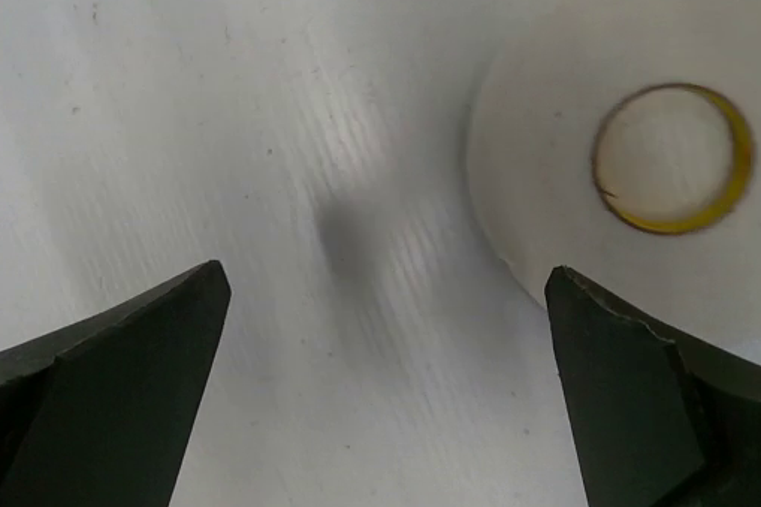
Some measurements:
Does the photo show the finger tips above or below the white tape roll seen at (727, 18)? In the photo, the finger tips are below the white tape roll seen at (727, 18).
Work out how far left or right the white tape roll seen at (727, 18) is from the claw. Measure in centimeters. Roughly 9.1 cm to the right.
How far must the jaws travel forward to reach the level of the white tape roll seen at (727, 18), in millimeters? I'd say 58 mm.
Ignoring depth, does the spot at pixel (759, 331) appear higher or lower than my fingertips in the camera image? The spot at pixel (759, 331) is lower in the camera image.
